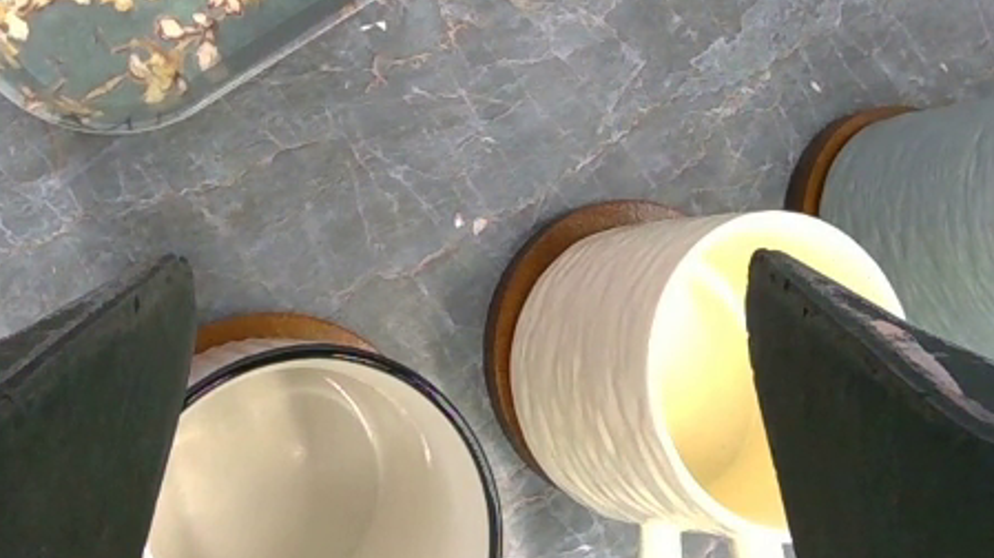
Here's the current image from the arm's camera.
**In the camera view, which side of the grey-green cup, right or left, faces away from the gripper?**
right

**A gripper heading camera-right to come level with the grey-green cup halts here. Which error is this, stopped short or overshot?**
stopped short

